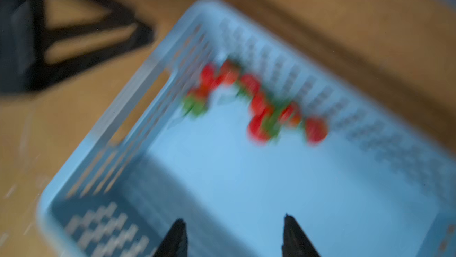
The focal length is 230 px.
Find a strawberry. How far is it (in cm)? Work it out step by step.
Location: (315, 125)
Edges: (316, 118), (316, 143)
Size in pixels = 143 - 118 = 25 px
Physical size ~ 2.5 cm
Depth = focal length * physical size / size in pixels = 230 * 2.5 / 25 = 23.0 cm
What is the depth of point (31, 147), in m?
0.280
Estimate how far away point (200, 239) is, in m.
0.236
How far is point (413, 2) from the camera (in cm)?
28.1
